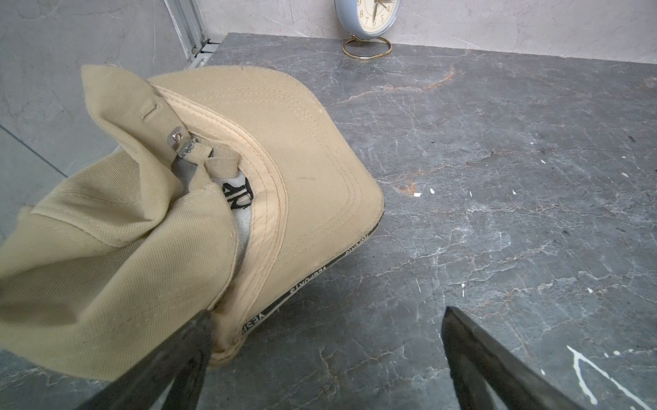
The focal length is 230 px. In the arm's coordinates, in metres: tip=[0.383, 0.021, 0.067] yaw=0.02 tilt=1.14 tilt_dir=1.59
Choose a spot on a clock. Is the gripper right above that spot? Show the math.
Clock: pixel (370, 14)
Where the gripper would land: (326, 347)
Error right in the picture: about 0.059 m
Error up in the picture: about 0.341 m
Picture right, in the arm's axes = (cos(yaw), sin(yaw)) = (cos(0.02), sin(0.02)) = (1.000, 0.020)
Picture up, in the arm's axes = (-sin(yaw), cos(yaw)) = (-0.020, 1.000)
Move = error right * picture right + error up * picture up = 0.059 * (1.000, 0.020) + 0.341 * (-0.020, 1.000) = (0.052, 0.342) m
New position = tip + move = (0.383, 0.021) + (0.052, 0.342) = (0.435, 0.363) m
Length of the move = sqrt(0.052^2 + 0.342^2) = 0.346 m
Lined up (within 0.02 m)? 0.346 >= 0.02, so no
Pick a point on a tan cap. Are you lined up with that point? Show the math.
Tan cap: pixel (178, 213)
Where the gripper would land: (326, 347)
Error right in the picture: about -0.092 m
Error up in the picture: about 0.063 m
Picture right, in the arm's axes = (cos(yaw), sin(yaw)) = (cos(0.02), sin(0.02)) = (1.000, 0.020)
Picture up, in the arm's axes = (-sin(yaw), cos(yaw)) = (-0.020, 1.000)
Move = error right * picture right + error up * picture up = -0.092 * (1.000, 0.020) + 0.063 * (-0.020, 1.000) = (-0.093, 0.061) m
New position = tip + move = (0.383, 0.021) + (-0.093, 0.061) = (0.290, 0.082) m
Length of the move = sqrt((-0.093)^2 + 0.061^2) = 0.111 m
Lined up (within 0.02 m)? 0.111 >= 0.02, so no
